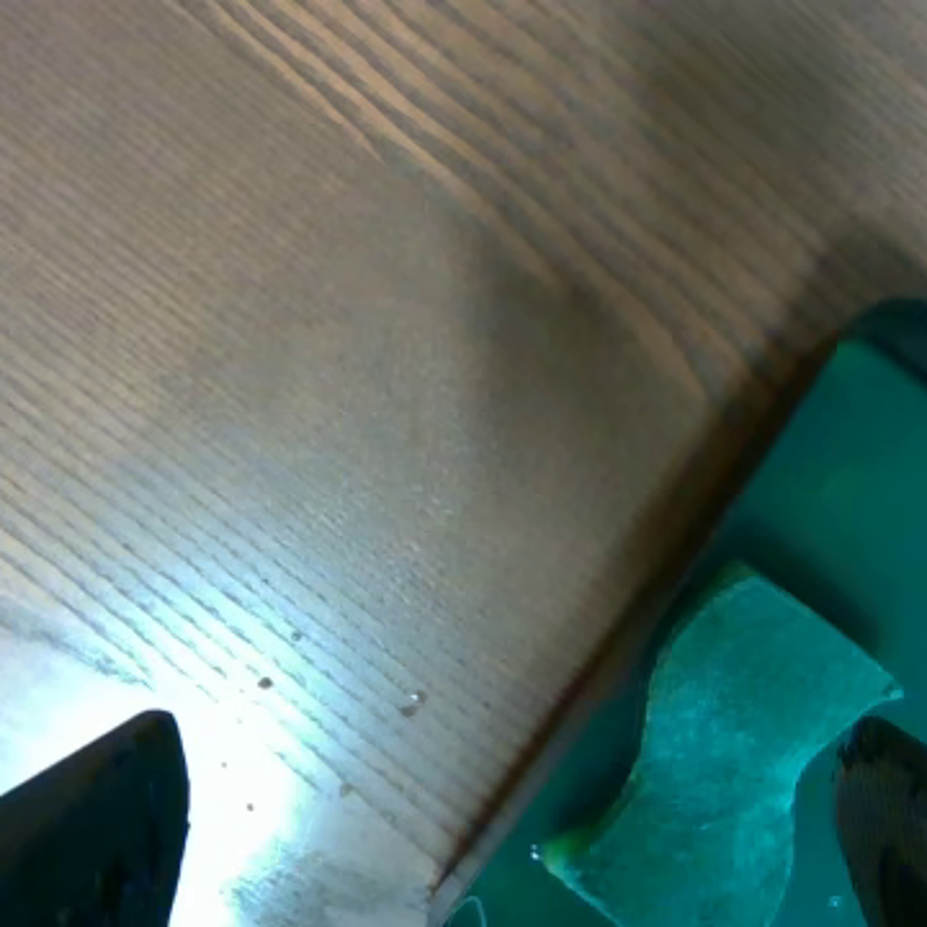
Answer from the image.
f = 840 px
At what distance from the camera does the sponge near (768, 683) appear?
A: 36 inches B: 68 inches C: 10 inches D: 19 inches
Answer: C
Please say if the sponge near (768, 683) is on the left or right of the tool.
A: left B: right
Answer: B
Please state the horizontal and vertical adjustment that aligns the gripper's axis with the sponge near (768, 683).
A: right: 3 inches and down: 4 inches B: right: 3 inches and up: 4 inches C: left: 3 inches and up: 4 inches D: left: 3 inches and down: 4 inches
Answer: A
